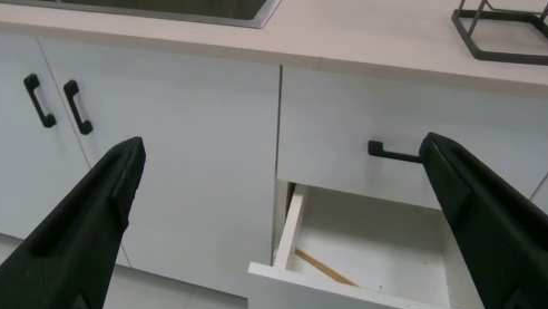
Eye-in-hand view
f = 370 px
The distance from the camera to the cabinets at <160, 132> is 600 mm.
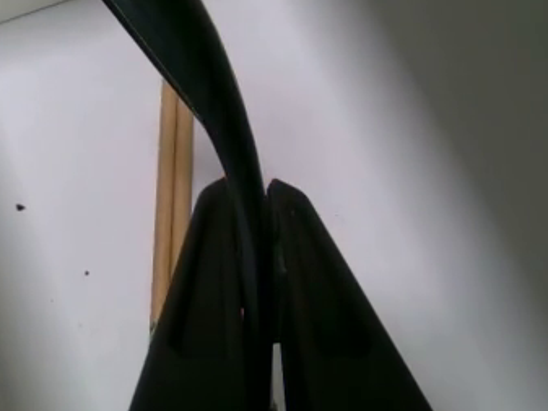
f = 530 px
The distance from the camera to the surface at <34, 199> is 195 mm.
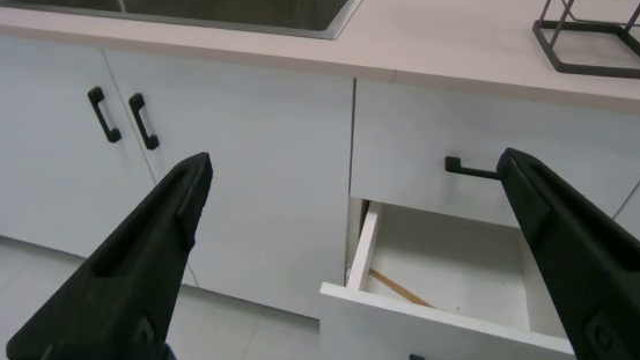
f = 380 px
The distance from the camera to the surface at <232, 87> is 538 mm.
